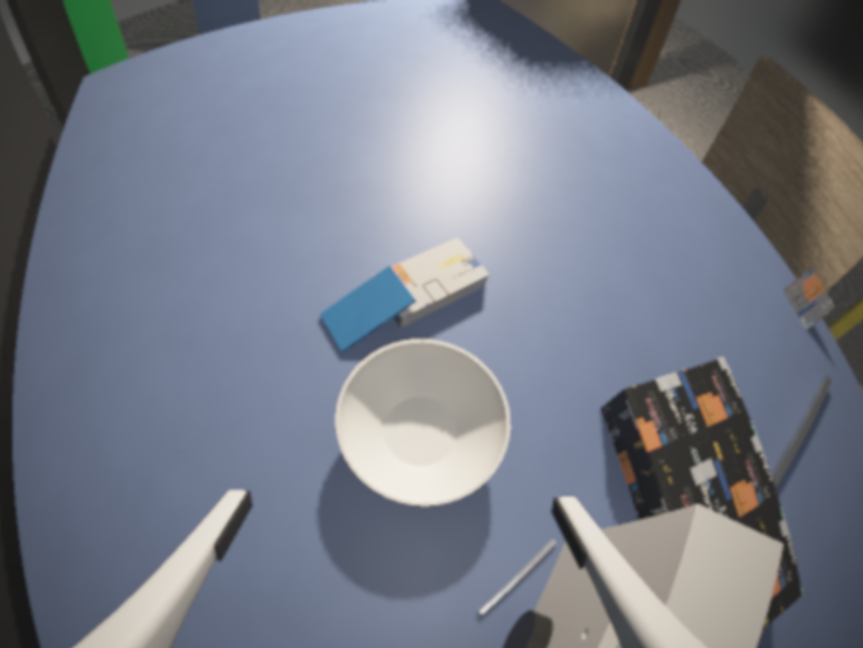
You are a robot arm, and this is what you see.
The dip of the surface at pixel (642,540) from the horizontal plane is 90°.
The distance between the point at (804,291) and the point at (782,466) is 26.1 centimeters.
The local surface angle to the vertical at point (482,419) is 47°.
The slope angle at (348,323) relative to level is 19°.
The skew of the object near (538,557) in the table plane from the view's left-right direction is 42°.
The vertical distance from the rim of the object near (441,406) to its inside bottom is 3.3 centimeters.
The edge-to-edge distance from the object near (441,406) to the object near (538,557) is 7.8 centimeters.
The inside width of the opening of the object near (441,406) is 12.0 centimeters.
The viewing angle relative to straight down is 31°.
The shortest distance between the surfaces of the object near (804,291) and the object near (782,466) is 7.1 centimeters.
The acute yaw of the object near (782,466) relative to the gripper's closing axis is 33°.
